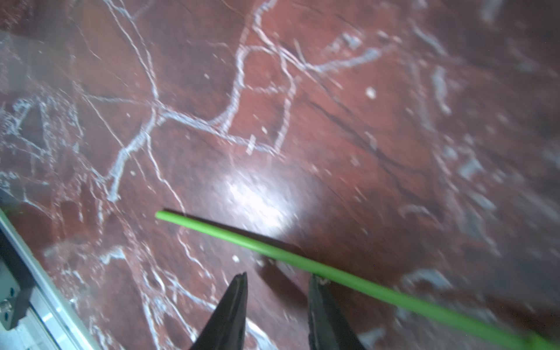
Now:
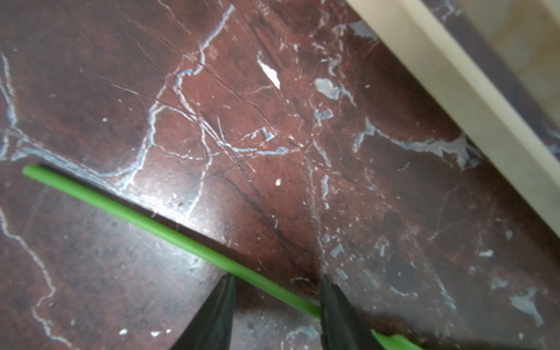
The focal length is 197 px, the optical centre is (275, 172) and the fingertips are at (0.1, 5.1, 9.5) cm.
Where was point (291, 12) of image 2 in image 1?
out of view
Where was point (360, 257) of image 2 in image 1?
[515, 174]
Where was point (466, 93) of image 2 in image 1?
out of view
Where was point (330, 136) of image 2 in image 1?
[440, 13]
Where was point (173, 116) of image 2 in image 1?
[255, 54]
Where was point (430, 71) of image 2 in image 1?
out of view
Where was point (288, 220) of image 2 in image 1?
[389, 136]
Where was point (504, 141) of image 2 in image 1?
out of view
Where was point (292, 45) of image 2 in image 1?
out of view
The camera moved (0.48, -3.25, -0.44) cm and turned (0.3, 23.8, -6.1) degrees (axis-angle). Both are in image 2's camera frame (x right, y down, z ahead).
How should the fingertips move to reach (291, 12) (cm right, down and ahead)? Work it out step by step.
Match in image 1: out of view, so can't triangulate
Estimated depth ≈ 9.0 cm
Right of the camera ≈ 0.7 cm
Down from the camera ≈ -6.8 cm
Offset = (right, down, depth) − fingertips = (0.7, -6.8, 9.0) − (0.1, 5.1, 9.5) = (0.6, -11.9, -0.5) cm
Is that point where the fingertips would close? no
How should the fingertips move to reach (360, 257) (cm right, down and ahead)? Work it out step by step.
Match in image 1: (515, 174)
Lens distortion: small, but non-square pixels can throw off triangulation
Estimated depth ≈ 10.1 cm
Right of the camera ≈ 4.4 cm
Down from the camera ≈ 4.1 cm
Offset = (right, down, depth) − fingertips = (4.4, 4.1, 10.1) − (0.1, 5.1, 9.5) = (4.3, -1.0, 0.6) cm
Is that point where the fingertips would close? maybe
